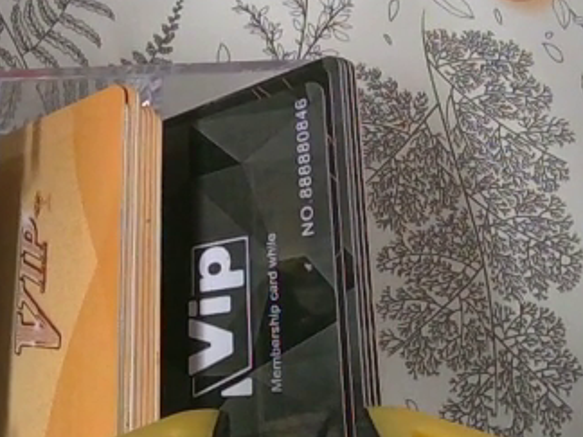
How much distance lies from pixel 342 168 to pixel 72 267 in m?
0.055

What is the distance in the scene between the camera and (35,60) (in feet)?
0.647

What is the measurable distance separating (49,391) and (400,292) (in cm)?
10.4

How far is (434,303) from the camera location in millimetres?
204

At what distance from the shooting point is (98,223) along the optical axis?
0.439 feet

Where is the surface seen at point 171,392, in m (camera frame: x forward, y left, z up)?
(0.141, 0.024, -0.034)

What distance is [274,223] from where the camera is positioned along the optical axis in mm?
136

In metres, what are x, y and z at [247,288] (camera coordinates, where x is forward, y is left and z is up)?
(0.136, 0.008, -0.013)

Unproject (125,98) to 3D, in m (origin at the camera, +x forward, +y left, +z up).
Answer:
(0.136, 0.033, 0.024)

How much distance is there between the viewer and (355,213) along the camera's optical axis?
0.423ft

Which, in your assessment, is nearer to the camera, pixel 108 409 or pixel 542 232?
pixel 108 409

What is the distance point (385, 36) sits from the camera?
0.223 m

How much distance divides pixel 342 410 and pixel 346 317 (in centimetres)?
1.6

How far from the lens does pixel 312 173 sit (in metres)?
0.133

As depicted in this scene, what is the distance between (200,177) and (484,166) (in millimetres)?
107

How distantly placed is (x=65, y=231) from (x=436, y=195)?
116 millimetres

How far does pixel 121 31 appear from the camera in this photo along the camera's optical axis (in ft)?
0.671

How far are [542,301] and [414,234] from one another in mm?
44

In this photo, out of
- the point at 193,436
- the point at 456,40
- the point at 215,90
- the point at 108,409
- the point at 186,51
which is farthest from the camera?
the point at 456,40

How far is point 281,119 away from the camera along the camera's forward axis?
0.139 metres

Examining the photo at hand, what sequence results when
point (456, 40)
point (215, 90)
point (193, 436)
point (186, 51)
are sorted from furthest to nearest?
1. point (456, 40)
2. point (186, 51)
3. point (215, 90)
4. point (193, 436)

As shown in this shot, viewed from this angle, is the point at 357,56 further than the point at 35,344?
Yes

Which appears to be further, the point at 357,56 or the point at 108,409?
the point at 357,56
